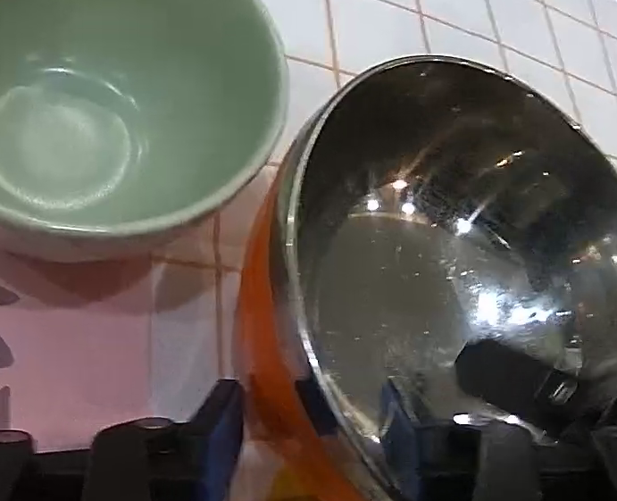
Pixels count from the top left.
What's the distance from my viewpoint to the point at <52, 11> in cm? Just the number.
Answer: 18.3
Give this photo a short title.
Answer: Two bowls near a gripper
What depth would a depth sensor at the camera report for the green ceramic bowl at pixel <79, 78> in cm? Just the number.
Answer: 19.4
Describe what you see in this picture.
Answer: A green bowl and a tilted orange bowl with a shiny metal interior sit on a white surface with an orange grid pattern, with dark gripper fingers at the bottom edge.
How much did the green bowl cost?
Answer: The photo doesn't show what the green bowl cost, so I can't tell.
